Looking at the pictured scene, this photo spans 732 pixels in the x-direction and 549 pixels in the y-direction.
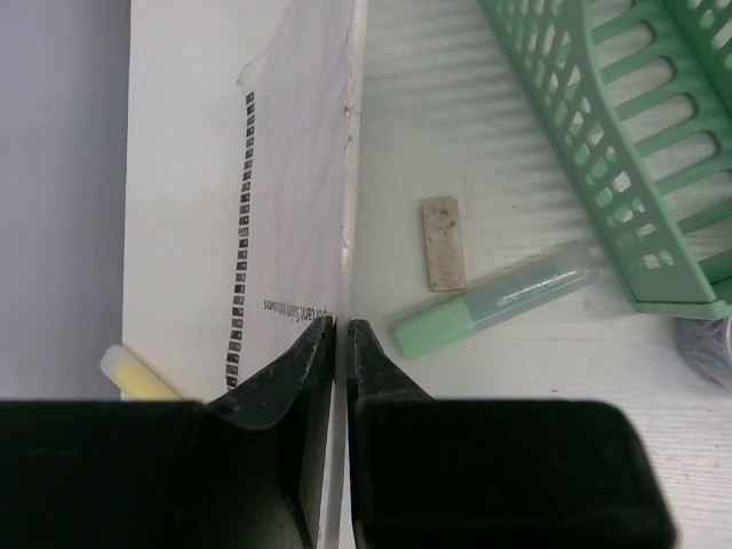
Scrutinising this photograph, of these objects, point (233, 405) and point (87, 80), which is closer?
point (233, 405)

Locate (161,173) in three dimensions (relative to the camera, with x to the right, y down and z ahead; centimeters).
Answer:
(-14.7, -8.0, 33.7)

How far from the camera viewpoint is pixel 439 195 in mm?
277

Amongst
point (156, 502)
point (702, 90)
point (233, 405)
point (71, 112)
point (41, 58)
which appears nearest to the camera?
point (156, 502)

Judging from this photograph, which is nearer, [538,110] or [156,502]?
[156,502]

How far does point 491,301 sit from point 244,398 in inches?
7.70

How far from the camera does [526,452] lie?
32 mm

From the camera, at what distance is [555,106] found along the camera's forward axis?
230 millimetres

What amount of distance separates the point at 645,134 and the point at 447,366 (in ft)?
0.56

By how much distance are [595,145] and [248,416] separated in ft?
0.66

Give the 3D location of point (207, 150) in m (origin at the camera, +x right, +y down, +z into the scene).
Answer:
(-0.109, -0.094, 0.326)

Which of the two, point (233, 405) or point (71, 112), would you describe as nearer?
point (233, 405)

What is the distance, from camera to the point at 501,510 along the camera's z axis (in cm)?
2.9

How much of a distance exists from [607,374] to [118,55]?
1.439 ft

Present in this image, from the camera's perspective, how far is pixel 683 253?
0.17 m

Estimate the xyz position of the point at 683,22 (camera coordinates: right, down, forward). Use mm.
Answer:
(172, -135, 235)

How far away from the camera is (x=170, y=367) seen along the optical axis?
326 millimetres

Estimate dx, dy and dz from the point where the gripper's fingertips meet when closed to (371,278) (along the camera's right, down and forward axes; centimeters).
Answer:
(1.4, -1.7, 13.7)

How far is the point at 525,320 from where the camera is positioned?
26.0cm

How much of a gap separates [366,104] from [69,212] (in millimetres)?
232

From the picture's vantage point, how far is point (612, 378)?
9.67 inches

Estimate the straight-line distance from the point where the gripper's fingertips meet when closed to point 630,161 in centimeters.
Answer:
13.1

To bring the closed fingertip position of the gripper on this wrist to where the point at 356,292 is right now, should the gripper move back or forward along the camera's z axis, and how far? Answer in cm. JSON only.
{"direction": "forward", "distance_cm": 14.0}

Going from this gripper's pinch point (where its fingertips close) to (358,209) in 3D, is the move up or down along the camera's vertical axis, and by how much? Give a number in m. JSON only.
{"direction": "up", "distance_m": 0.061}

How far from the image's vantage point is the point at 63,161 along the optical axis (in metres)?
0.33

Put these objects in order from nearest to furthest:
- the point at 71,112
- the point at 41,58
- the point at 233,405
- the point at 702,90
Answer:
the point at 233,405 → the point at 702,90 → the point at 41,58 → the point at 71,112

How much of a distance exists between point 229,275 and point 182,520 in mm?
294
